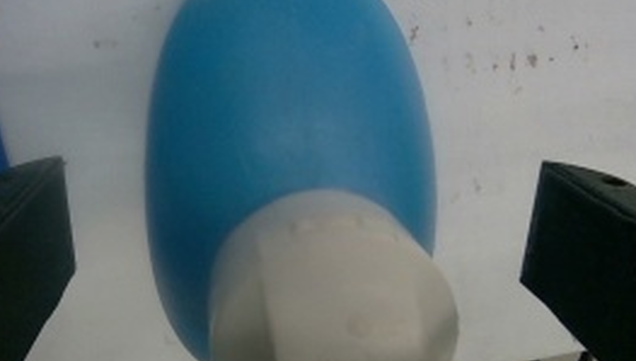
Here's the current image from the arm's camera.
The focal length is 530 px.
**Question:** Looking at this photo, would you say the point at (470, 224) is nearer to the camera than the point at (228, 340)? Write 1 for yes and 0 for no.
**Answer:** 0

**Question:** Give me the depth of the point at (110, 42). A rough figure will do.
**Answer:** It's 22 cm away.

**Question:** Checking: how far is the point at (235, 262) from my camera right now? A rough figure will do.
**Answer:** About 7 cm.

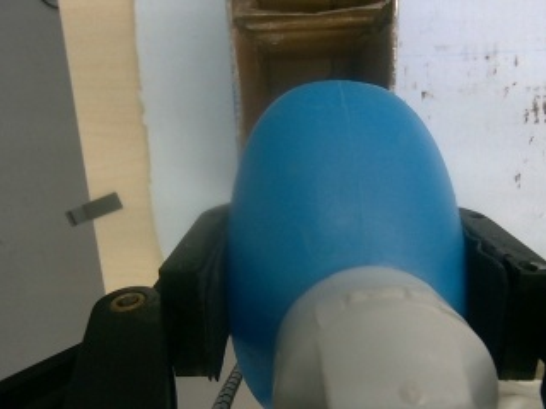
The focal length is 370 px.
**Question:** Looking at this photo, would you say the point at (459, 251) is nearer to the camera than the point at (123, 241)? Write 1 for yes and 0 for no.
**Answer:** 1

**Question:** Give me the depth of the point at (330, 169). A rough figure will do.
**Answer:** It's 8 cm away.

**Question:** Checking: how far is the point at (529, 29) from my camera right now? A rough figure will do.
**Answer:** About 37 cm.

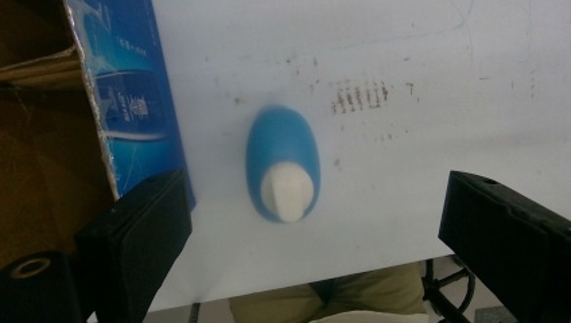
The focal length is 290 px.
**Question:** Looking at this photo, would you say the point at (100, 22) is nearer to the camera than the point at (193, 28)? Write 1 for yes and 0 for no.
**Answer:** 1

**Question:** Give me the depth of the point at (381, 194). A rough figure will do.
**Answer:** It's 39 cm away.

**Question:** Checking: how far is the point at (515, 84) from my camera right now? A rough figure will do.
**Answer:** About 37 cm.

